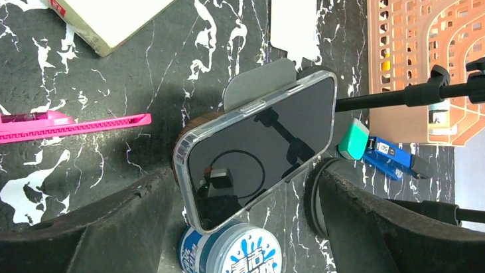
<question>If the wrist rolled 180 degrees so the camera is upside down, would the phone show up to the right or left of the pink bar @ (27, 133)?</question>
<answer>Left</answer>
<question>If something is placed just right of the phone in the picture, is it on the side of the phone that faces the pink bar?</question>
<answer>No</answer>
